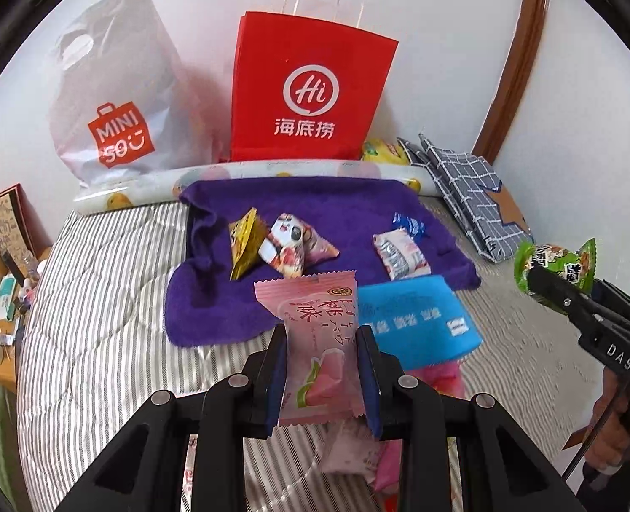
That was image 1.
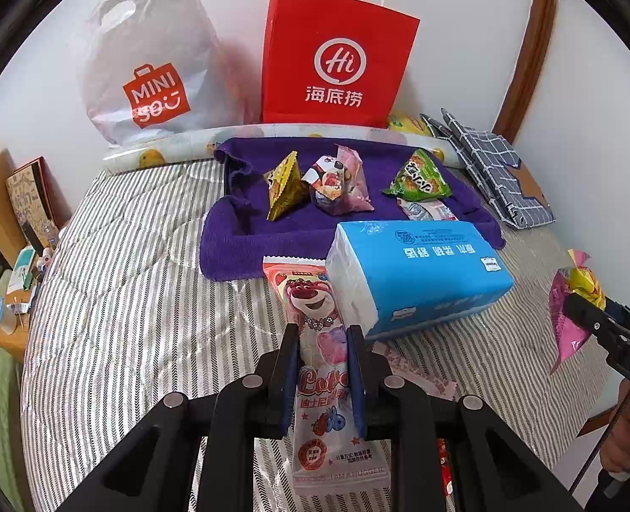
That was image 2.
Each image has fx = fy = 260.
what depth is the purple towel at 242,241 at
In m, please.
0.199 meters.

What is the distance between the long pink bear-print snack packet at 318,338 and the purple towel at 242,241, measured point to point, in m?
0.122 meters.

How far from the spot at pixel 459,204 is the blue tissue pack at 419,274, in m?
0.229 meters.

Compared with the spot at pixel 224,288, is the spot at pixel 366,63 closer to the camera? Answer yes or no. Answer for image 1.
No.

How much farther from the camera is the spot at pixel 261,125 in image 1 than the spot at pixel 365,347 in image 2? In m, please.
0.260 meters.

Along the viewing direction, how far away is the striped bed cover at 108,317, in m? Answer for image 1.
0.196 meters.

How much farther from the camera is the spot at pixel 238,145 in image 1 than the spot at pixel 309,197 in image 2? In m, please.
0.075 meters.

